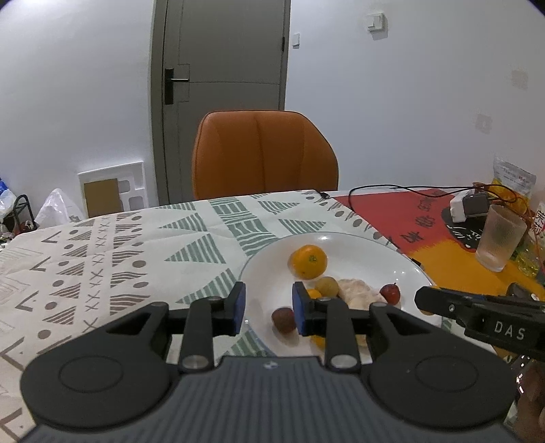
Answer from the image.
### Need depth of the small red apple-like fruit at column 390, row 293 from the camera. Answer in centimetres. Leave out the unit.
23.9

### For this image, determine the depth of the wide white ceramic plate at column 358, row 242. Answer in centimetres. Leave out the unit.
30.2

### What distance is pixel column 357, row 164 from the camera at? Answer in centimetres. Leave out the unit.
110.6

### Pixel column 172, row 48 is less than 70 centimeters from camera, true? (yes/no)
no

### Tell me how far into the scene the greenish-brown small fruit at column 326, row 287 sits, measured from the camera. Answer in centimetres. Leave out the unit.
24.4

### Of pixel column 223, row 12 and the larger orange tangerine at column 308, row 261, which lies nearer to the camera?
larger orange tangerine at column 308, row 261

### Is pixel column 111, row 318 or pixel column 271, row 417 the nearer one?
pixel column 271, row 417

